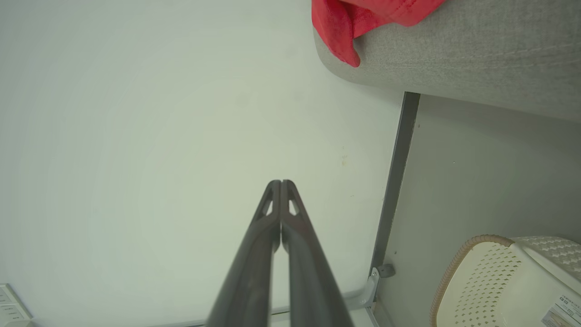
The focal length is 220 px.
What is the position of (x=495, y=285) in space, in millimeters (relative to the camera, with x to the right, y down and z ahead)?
(415, 213, 431)

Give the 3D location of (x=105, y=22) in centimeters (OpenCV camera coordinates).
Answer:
(-37.0, -31.5, 42.8)

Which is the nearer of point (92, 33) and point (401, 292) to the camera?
point (92, 33)

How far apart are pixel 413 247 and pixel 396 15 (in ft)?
2.483

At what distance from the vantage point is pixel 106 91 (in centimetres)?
48.1

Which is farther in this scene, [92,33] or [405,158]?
[405,158]

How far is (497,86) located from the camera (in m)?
0.156

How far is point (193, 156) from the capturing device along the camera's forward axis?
59.4 cm

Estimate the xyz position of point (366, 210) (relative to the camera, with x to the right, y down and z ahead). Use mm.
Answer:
(274, 107, 810)

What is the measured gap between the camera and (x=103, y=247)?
0.640m

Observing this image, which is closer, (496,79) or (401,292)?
(496,79)

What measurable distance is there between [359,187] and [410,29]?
607 mm

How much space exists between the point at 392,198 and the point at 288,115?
1.594ft

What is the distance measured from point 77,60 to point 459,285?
0.900 m

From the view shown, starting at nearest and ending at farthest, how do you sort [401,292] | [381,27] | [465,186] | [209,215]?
[381,27] → [465,186] → [209,215] → [401,292]

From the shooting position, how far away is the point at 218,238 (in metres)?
0.730

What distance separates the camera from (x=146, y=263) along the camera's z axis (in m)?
0.699

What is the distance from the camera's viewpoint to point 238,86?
1.804 ft

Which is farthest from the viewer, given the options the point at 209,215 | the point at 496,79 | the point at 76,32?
the point at 209,215

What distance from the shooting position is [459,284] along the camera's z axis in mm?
429

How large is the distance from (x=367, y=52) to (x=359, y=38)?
19mm

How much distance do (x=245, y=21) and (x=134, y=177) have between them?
0.470m

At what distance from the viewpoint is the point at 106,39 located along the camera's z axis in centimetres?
44.0
